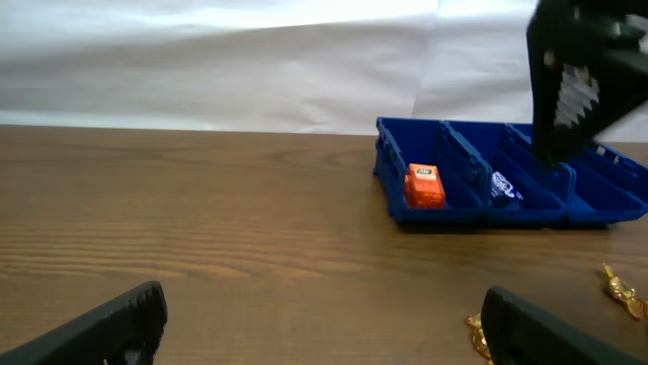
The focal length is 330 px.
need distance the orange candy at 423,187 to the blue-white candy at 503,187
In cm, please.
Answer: 11.8 cm
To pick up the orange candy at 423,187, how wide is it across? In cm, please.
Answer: 4.6 cm
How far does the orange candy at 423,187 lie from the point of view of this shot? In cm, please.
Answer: 39.2 cm
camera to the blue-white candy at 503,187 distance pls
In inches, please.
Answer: 16.6 in
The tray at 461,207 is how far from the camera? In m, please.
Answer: 0.404 m
